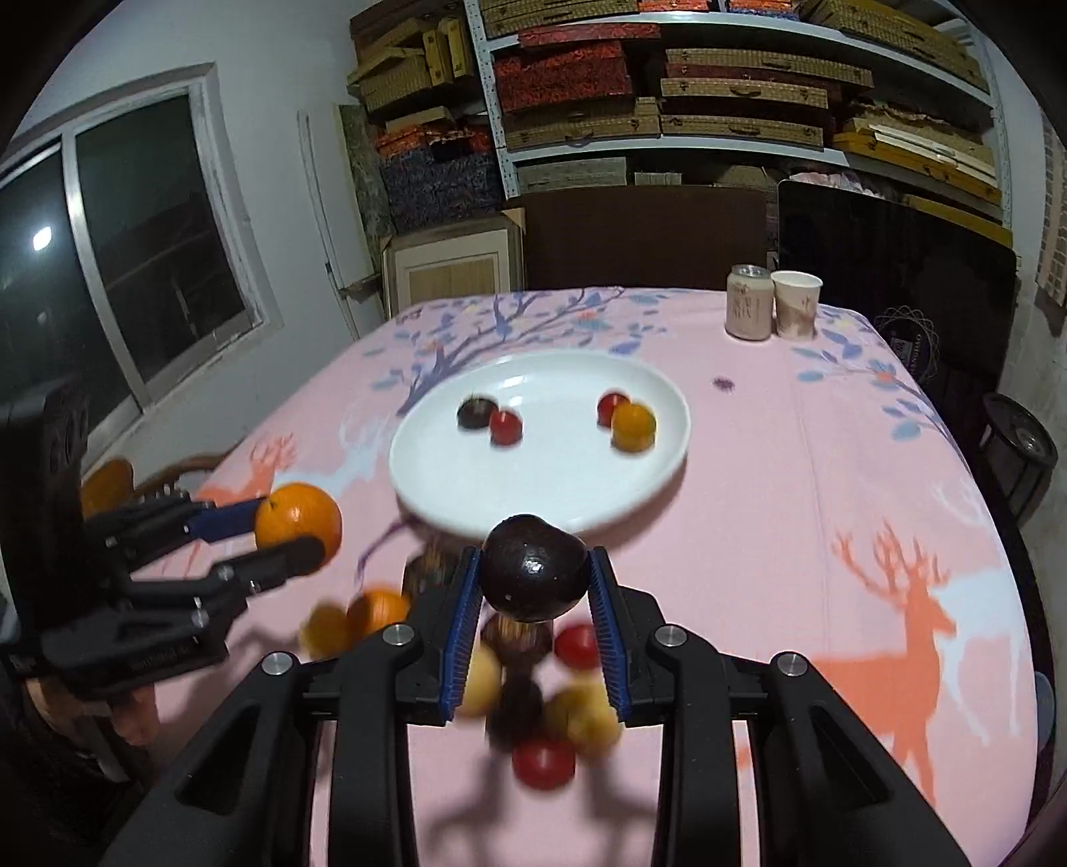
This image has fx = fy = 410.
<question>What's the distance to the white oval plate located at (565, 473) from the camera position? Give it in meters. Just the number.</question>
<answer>0.331</answer>
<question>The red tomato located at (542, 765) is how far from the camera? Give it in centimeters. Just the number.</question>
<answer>15.2</answer>
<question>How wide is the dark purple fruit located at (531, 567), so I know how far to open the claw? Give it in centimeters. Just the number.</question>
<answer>3.1</answer>
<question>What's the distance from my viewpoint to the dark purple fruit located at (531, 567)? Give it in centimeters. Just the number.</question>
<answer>10.5</answer>
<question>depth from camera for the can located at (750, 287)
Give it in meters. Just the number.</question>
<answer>0.431</answer>
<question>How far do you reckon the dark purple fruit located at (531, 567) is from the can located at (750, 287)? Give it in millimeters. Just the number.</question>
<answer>484</answer>
